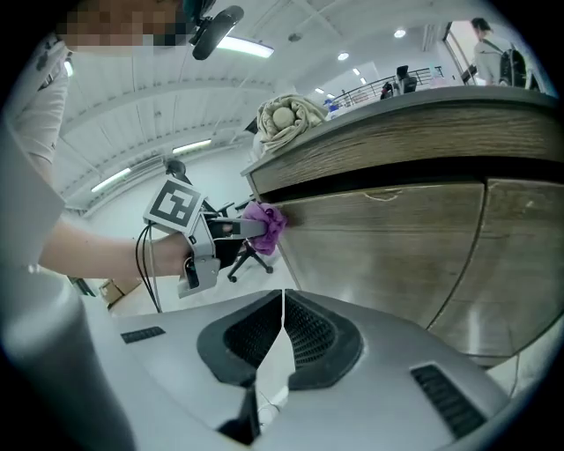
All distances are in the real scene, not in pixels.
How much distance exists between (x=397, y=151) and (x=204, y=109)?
3.936 m

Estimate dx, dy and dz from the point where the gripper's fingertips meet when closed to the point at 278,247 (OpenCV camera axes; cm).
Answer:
(-0.4, 1.0, 26.1)

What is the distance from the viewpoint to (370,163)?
5.10 inches

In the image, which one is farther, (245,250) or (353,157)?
(245,250)

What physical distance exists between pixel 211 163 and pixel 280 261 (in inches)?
190.46

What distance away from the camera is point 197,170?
4088 millimetres

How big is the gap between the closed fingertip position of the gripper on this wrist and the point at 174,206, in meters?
0.154

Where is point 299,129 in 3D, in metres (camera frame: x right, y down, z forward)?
(0.022, -0.130, 0.158)

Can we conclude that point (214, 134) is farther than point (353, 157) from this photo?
Yes

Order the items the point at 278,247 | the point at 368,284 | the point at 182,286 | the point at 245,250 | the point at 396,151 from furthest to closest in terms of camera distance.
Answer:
the point at 245,250 → the point at 278,247 → the point at 368,284 → the point at 182,286 → the point at 396,151

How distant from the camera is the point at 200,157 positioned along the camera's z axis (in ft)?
13.251

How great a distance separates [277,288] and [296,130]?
984mm

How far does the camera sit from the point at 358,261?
21.4 centimetres

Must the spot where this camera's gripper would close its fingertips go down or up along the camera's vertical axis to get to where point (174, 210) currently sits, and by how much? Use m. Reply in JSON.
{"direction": "up", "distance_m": 0.072}

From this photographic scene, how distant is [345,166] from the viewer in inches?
5.97

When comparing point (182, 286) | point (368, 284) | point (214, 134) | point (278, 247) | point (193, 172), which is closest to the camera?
point (182, 286)

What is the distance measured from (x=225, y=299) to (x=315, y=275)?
1.035 m

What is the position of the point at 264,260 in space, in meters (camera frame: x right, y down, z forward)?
(-0.182, 0.355, 1.321)

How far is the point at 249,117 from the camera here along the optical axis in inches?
132.29

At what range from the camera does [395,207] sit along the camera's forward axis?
136 millimetres

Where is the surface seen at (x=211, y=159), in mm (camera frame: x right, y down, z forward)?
(-2615, -2419, 4315)

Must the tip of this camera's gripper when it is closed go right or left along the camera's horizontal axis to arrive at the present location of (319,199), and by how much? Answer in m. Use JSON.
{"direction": "right", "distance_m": 0.065}

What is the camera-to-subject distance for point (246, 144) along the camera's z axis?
5.045 meters

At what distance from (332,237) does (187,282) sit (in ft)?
0.801

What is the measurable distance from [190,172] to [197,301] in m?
4.544

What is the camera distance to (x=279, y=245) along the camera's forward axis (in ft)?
1.176
